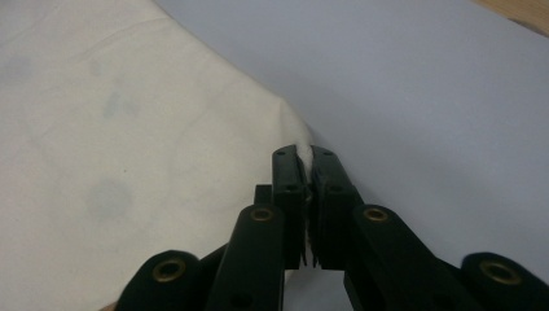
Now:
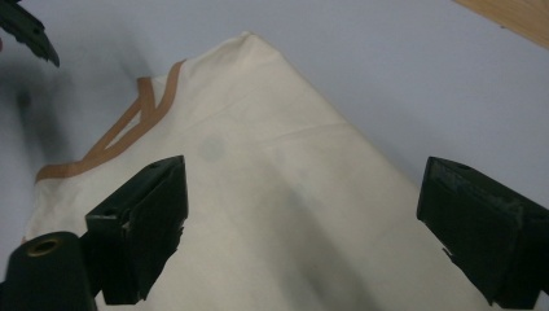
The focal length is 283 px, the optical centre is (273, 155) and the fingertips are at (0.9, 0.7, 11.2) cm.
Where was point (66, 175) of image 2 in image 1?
out of view
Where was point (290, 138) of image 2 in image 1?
[104, 44]
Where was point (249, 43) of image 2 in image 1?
out of view
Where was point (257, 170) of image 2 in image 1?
[69, 87]
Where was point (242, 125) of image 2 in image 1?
[56, 42]
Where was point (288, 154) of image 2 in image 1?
[102, 63]
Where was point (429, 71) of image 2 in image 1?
out of view
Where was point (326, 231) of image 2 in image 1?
[139, 132]
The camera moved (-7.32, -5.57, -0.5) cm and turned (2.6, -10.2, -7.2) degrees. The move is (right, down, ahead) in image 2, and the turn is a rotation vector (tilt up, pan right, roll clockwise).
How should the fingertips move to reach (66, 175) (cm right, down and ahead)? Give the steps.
In image 1: out of view, so can't triangulate
Estimated depth ≈ 21.0 cm
Right of the camera ≈ -15.6 cm
Down from the camera ≈ 1.5 cm
From the fingertips = (right, down, depth) - fingertips = (-15.6, 1.5, 21.0) - (0.9, 0.7, 11.2) = (-16.5, 0.8, 9.8) cm
Between the fingers? no
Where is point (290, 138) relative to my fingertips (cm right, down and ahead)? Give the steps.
In image 1: (104, 44)
Lens distortion: small
Corrected for the turn = (104, 44) rotated by (-2.6, 10.2, 7.2) degrees = (181, 51)
Disparity in x = 181 - 290 = -109 px
Pixels from centre = 181 - 273 = -92 px
Depth = (focal length * move right - pixels from centre * move ahead) / disparity = (283 * (-7.32) - (-92) * (-0.5)) / (-109) = (-2071.56 - 46) / (-109) = -2117.56 / (-109) = 19.4 cm
Right of the camera = (x - centre x) * depth / focal length = (290 - 273) * 19.4 / 283 = 1.2 cm
Down from the camera = (y - centre y) * depth / focal length = (138 - 155) * 19.4 / 283 = -1.2 cm
From the fingertips = (right, down, depth) - fingertips = (1.2, -1.2, 19.4) - (0.9, 0.7, 11.2) = (0.3, -1.9, 8.2) cm
Between the fingers? no
